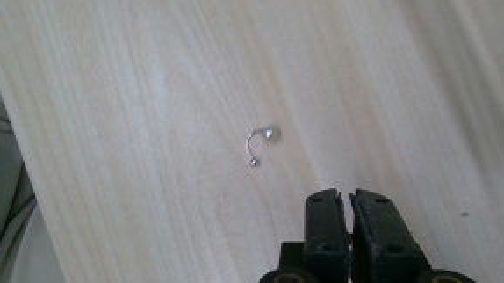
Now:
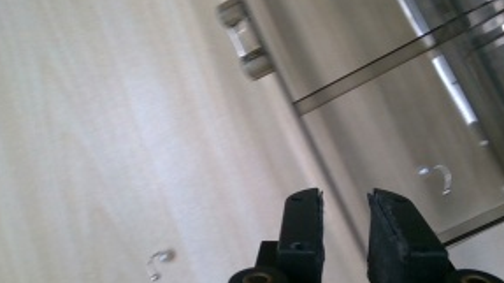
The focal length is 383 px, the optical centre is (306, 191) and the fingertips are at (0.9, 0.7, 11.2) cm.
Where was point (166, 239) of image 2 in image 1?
[270, 112]
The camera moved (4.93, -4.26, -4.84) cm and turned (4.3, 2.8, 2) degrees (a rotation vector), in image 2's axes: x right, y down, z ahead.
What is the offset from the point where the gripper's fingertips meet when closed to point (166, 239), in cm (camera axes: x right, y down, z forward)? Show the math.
In image 1: (270, 112)
Lens distortion: small
Without the rotation = (270, 112) rotated by (-4.3, -2.8, -2) degrees = (249, 143)
Parallax in y = 143 - 239 = -96 px
Pixels from centre = 143 - 191 = -48 px
Depth = (focal length * move down - pixels from centre * move ahead) / parallax = (383 * (-4.26) - (-48) * (-4.84)) / (-96) = (-1631.58 - 232.32) / (-96) = -1863.9 / (-96) = 19.4 cm
Right of the camera = (x - centre x) * depth / focal length = (166 - 306) * 19.4 / 383 = -7.1 cm
Down from the camera = (y - centre y) * depth / focal length = (239 - 191) * 19.4 / 383 = 2.4 cm
From the fingertips = (right, down, depth) - fingertips = (-7.1, 2.4, 19.4) - (0.9, 0.7, 11.2) = (-8.0, 1.7, 8.2) cm
Would the fingertips close on that exact spot? no
